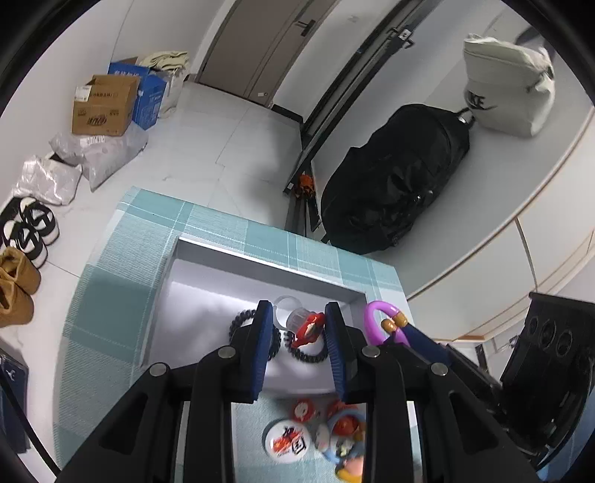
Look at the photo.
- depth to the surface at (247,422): 0.144 metres.
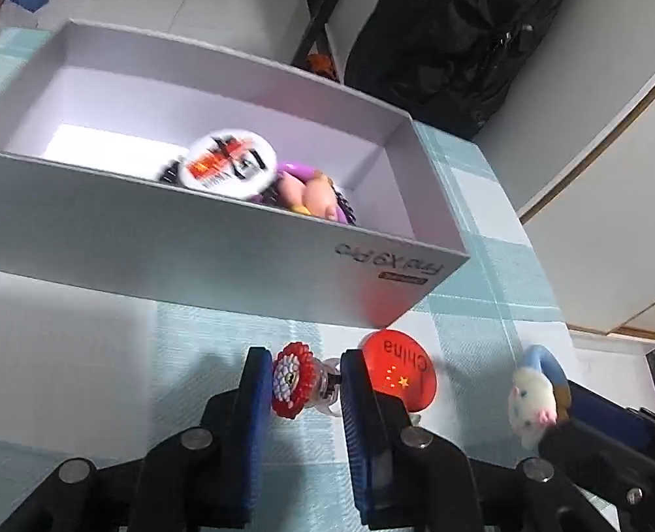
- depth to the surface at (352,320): 0.177 metres.
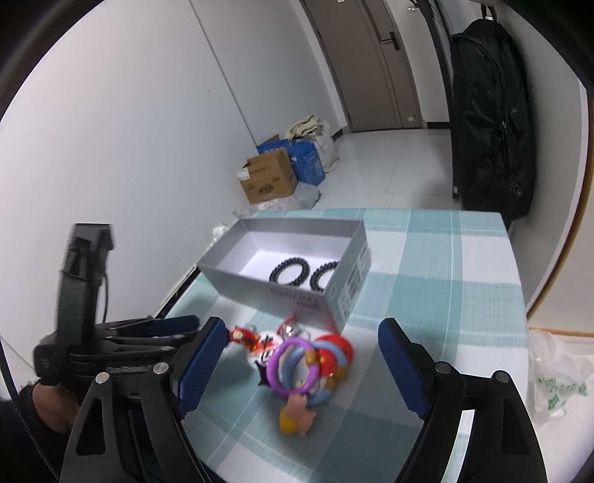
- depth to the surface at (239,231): 0.313 metres.
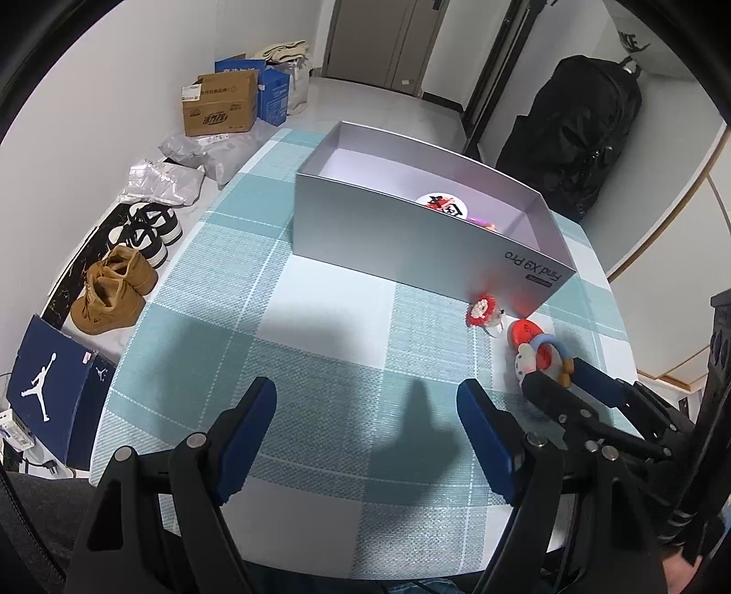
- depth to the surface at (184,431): 0.109 metres.
